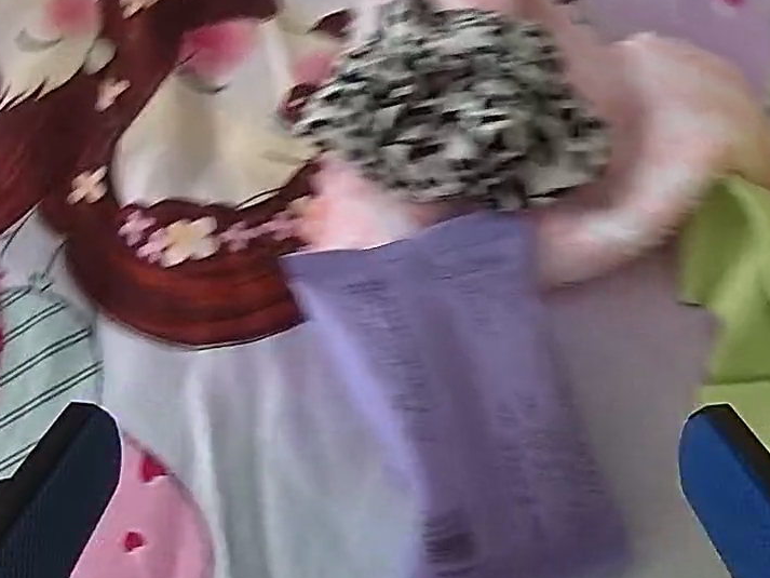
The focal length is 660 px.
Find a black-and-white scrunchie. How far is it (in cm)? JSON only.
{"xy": [449, 104], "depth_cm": 16.7}
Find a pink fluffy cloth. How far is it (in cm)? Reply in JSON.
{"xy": [689, 123], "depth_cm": 17.0}
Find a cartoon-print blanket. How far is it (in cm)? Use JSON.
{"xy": [23, 186], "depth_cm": 19.9}
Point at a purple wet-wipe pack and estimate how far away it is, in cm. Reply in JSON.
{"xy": [431, 327], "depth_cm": 15.2}
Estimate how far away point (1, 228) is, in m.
0.190
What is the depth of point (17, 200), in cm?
19.7
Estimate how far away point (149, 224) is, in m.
0.196
